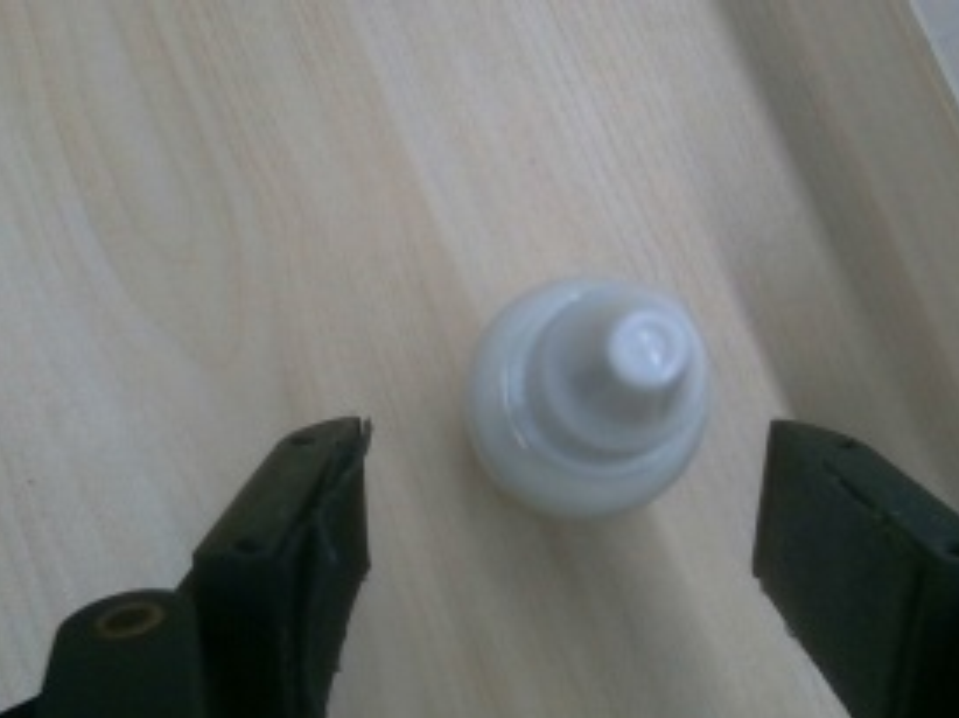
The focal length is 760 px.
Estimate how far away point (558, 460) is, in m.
0.141
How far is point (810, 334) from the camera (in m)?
0.146
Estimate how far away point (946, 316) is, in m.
0.146
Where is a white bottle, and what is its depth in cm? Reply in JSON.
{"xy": [582, 429], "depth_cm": 13.9}
